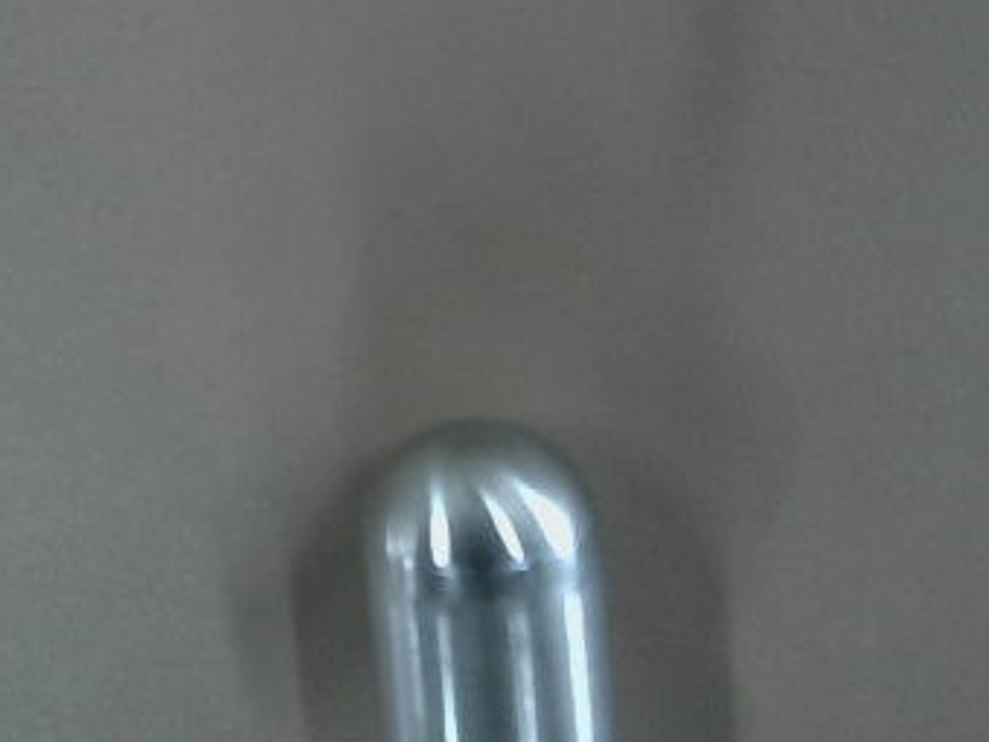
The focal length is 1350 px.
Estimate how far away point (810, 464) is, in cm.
14.5
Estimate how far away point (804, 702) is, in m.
0.15
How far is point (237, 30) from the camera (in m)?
0.14
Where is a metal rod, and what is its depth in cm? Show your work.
Pixel: (484, 545)
Edge pixels: (383, 670), (604, 654)
Size in pixels = √((604 − 383)² + (670 − 654)²) = 222 px
Physical size ≈ 2.3 cm
Distance from the camera = focal length × physical size / size in pixels = 1350 × 2.3 / 222 = 14.0 cm
